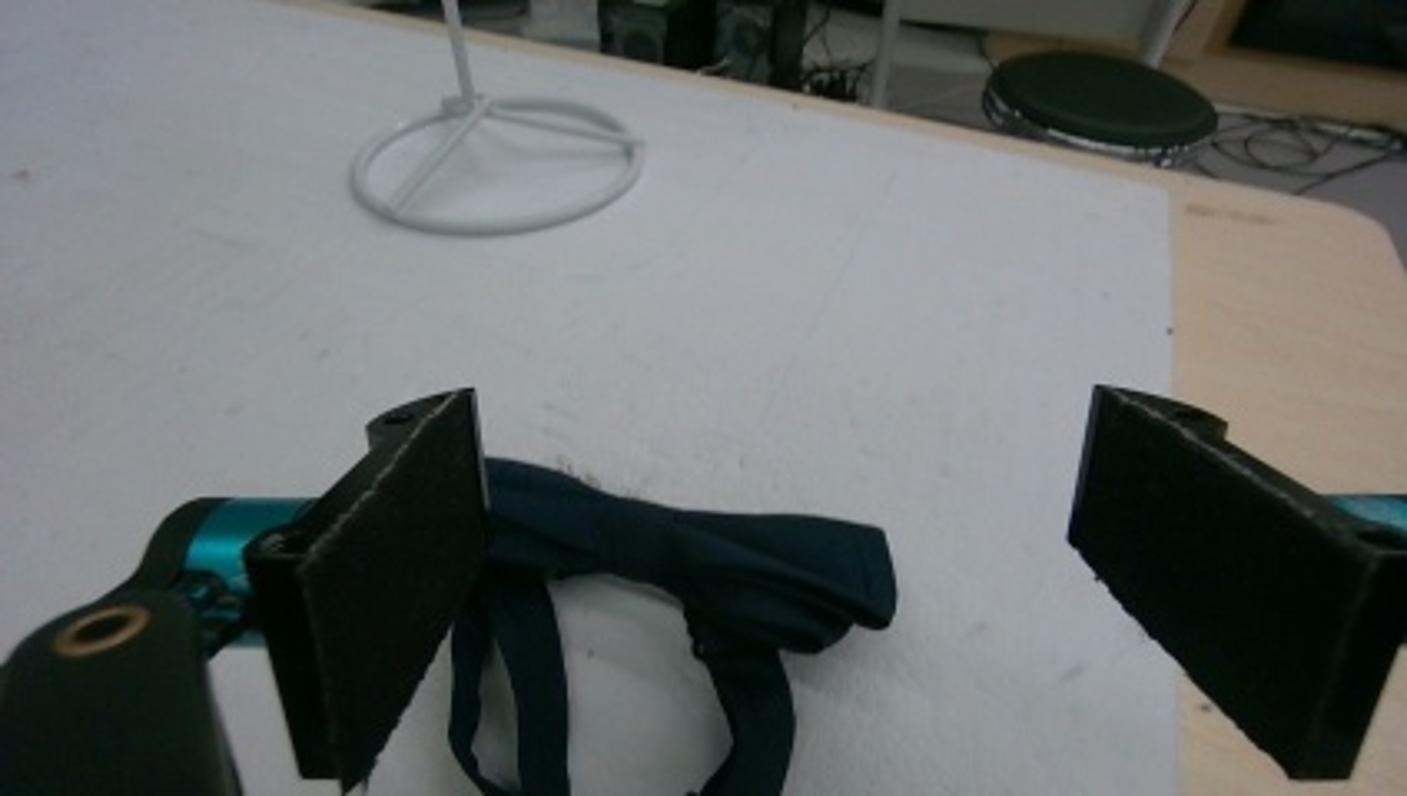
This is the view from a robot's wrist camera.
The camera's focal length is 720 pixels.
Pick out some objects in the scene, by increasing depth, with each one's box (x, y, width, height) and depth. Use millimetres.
dark navy bow tie: [451, 461, 445, 335]; 154 mm
white metal stand: [352, 0, 292, 235]; 394 mm
dark green round stool: [982, 53, 236, 113]; 1018 mm

